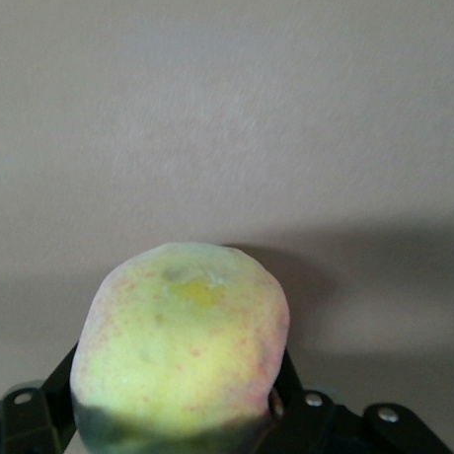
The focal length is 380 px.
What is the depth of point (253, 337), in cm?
10.8
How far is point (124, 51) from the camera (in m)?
0.173
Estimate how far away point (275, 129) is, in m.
0.158
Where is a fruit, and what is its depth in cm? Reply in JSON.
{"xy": [177, 364], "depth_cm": 10.0}
